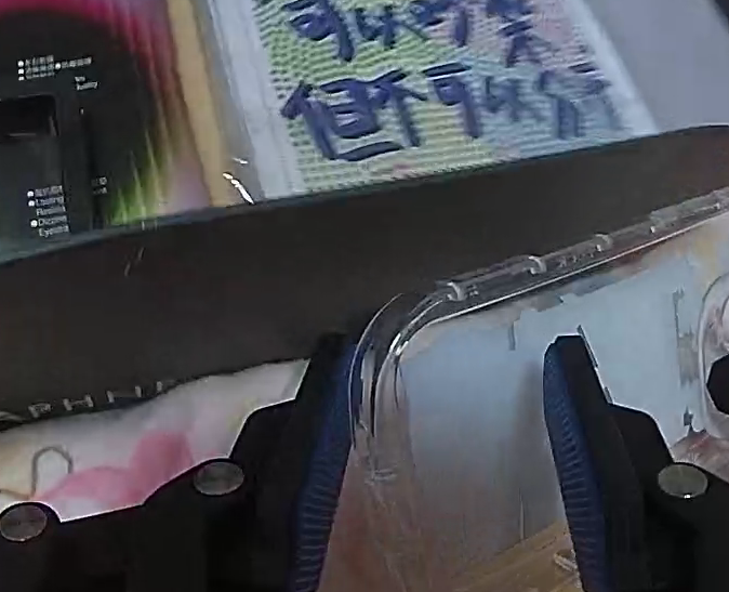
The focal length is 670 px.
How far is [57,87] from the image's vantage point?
173mm

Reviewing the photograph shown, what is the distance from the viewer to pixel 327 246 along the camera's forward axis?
127mm

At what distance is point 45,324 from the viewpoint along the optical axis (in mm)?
115

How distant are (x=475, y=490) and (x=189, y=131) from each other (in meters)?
0.13

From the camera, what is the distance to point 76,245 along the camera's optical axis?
94 millimetres

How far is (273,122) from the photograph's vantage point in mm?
198

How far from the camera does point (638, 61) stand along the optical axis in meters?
0.24

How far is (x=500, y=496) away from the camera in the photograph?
5.56 inches

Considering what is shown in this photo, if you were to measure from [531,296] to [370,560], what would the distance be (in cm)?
8.5

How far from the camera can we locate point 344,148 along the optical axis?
0.665ft

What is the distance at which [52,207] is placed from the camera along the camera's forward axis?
164 millimetres

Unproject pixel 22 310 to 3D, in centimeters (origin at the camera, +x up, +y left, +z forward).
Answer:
(-0.4, 6.0, 10.6)

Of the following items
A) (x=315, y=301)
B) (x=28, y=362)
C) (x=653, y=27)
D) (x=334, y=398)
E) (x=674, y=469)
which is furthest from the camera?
(x=653, y=27)

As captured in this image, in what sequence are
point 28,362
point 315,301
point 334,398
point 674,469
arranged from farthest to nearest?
point 315,301
point 28,362
point 334,398
point 674,469

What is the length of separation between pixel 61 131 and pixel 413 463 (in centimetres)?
12.9

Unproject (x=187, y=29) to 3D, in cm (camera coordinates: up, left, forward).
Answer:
(8.4, 5.9, 19.8)

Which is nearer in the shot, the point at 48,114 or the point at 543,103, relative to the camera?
the point at 48,114

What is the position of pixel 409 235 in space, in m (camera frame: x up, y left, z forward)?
(0.013, -0.009, 0.137)

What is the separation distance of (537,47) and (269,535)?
0.727 ft

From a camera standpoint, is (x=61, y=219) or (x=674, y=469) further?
(x=61, y=219)

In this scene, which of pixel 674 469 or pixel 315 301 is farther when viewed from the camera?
pixel 315 301

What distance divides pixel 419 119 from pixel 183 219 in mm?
134

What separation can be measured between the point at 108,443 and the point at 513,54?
7.69 inches
